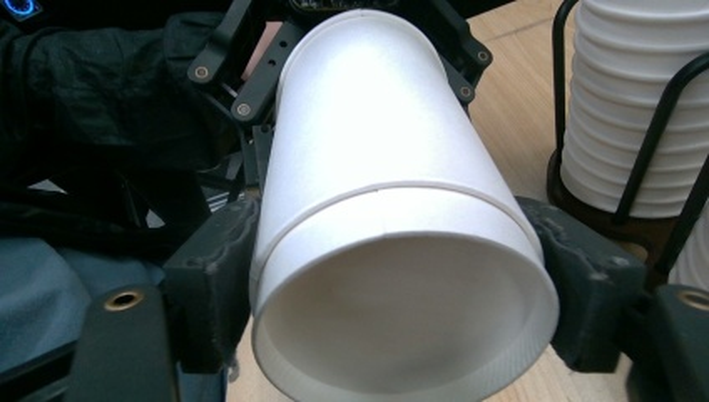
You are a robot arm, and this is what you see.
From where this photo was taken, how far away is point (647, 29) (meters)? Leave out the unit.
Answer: 0.155
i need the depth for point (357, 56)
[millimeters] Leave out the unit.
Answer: 102
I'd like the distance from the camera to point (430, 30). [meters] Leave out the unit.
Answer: 0.188
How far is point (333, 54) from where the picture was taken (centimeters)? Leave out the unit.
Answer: 10.9
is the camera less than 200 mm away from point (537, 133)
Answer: no
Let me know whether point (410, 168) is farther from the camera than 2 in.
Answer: yes
